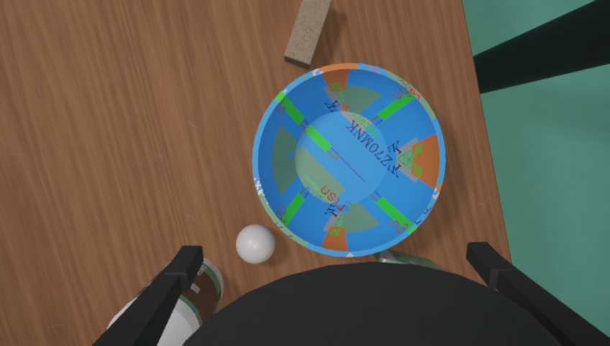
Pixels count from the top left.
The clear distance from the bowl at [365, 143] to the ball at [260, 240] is 3.1 centimeters.
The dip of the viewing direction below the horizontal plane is 85°.
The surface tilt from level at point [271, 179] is 63°.
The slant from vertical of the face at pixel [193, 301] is 0°.
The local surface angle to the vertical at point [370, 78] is 22°.
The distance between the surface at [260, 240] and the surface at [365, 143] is 14.6 centimeters.
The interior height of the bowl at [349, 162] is 6.0 centimeters.
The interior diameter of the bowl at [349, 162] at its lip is 16.4 centimeters.
